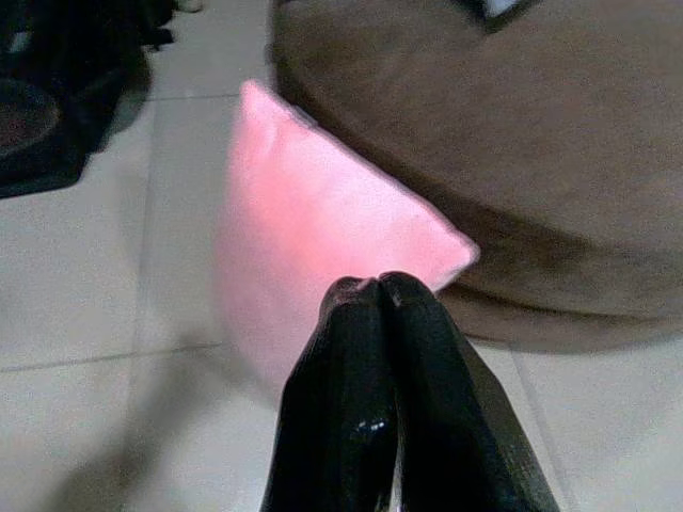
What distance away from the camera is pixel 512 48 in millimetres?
384

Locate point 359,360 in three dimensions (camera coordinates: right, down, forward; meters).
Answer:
(0.003, 0.016, 0.064)

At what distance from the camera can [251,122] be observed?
0.412 meters

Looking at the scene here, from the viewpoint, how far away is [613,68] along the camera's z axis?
37.7 cm

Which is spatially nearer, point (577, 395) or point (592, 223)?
point (592, 223)

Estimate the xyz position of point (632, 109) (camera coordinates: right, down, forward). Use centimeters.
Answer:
(24.8, -12.3, 36.2)

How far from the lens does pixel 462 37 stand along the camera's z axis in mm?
394

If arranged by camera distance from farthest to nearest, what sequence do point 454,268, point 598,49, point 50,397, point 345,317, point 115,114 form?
point 115,114 → point 50,397 → point 598,49 → point 454,268 → point 345,317

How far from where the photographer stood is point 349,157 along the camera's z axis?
39.6 cm

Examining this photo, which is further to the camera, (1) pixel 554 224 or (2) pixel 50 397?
(2) pixel 50 397

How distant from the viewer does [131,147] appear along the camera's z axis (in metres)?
0.870

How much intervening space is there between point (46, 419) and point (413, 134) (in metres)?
0.627

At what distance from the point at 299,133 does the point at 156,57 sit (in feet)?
2.639

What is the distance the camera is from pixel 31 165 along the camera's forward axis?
30.89 inches

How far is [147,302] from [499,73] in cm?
60.9

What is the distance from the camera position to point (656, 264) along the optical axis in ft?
1.243

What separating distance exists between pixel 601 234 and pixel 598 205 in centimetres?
2.6

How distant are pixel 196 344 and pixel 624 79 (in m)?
0.631

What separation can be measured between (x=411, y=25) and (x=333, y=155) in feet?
0.502

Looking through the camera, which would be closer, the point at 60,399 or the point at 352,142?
the point at 352,142

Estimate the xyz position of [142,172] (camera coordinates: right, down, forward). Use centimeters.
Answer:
(-38.8, -16.0, 84.4)

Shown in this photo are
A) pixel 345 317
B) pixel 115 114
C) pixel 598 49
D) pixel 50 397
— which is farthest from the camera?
pixel 115 114

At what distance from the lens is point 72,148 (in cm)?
80.8
